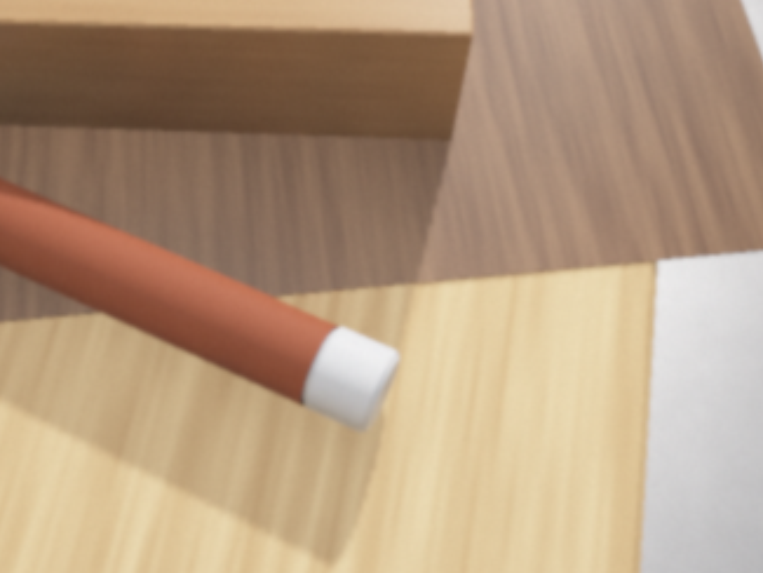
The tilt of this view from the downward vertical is 27°.
